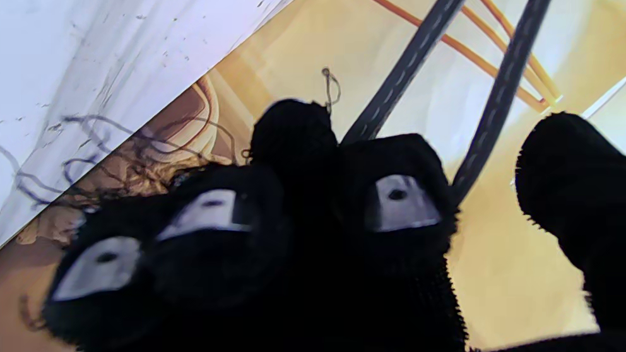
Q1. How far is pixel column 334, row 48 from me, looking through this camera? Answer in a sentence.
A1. The scene depth at pixel column 334, row 48 is 48.7 cm.

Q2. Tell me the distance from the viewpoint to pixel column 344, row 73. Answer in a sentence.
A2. The range from the camera to pixel column 344, row 73 is 48.1 cm.

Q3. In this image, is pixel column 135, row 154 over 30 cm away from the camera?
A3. yes

